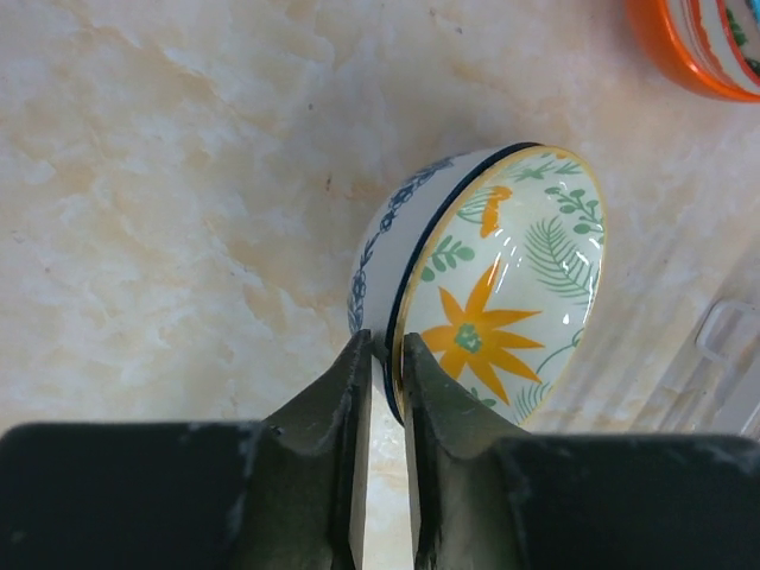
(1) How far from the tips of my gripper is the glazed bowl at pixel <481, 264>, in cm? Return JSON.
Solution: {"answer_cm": 8.3}
